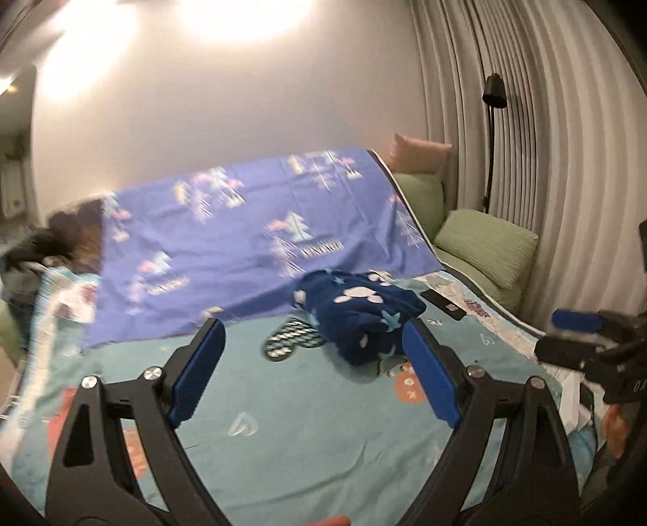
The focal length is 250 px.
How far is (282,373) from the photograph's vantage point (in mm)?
419

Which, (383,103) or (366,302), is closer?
(366,302)

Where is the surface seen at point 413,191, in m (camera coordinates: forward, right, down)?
(1.228, 0.528, -0.361)

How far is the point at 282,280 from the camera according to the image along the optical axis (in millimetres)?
820

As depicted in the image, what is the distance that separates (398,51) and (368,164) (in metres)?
0.874

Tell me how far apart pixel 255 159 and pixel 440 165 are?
3.467ft

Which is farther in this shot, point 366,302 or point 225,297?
point 225,297

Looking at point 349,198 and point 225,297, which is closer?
point 225,297

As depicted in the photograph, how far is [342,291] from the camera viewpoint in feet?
1.594

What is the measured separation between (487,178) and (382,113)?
2.318 feet

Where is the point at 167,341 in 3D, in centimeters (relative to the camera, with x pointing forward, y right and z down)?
(51.8, -36.6, 20.6)

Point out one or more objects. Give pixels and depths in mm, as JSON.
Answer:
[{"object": "teal bedsheet", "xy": [307, 436], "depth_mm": 293}, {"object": "folded navy fleece", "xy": [360, 316], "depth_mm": 409}]

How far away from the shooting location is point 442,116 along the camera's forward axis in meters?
1.161

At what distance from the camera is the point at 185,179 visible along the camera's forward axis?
105.6 centimetres

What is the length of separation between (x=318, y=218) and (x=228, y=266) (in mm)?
417

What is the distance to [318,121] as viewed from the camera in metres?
1.216

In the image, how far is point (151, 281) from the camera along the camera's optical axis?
0.772m

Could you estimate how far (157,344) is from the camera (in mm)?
499
